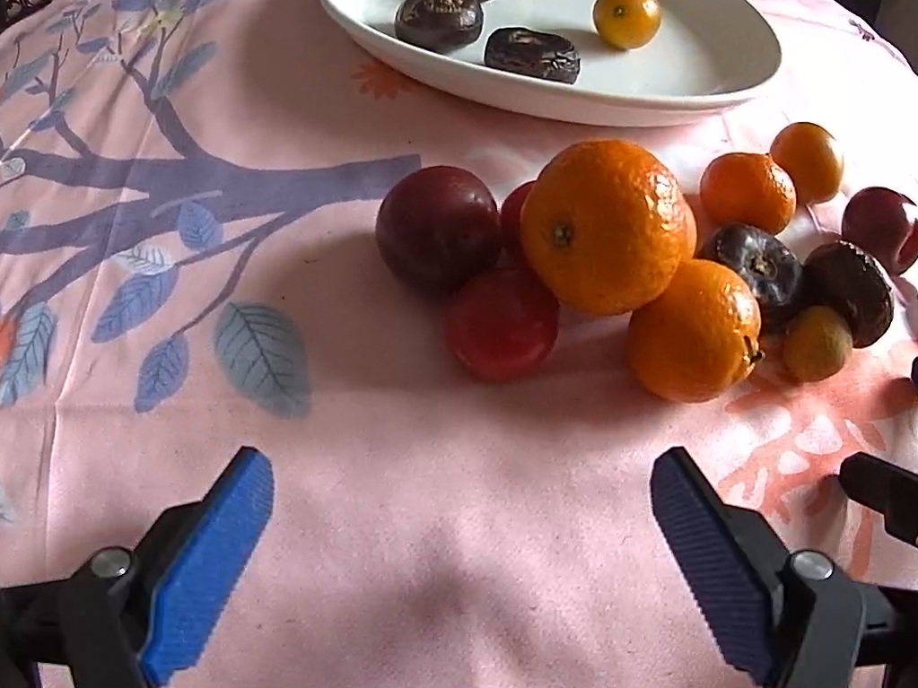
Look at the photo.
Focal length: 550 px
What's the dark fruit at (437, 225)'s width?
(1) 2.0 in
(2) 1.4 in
(2)

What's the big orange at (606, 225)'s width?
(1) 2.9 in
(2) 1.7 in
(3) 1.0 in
(2)

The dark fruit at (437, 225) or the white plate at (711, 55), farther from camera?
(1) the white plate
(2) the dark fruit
(1)

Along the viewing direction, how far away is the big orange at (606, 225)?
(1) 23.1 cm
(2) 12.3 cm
(2)

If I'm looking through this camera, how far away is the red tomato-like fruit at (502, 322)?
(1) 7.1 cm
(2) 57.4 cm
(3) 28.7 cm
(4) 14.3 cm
(4)

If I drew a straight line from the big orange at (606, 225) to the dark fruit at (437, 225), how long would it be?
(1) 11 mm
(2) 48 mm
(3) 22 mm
(2)

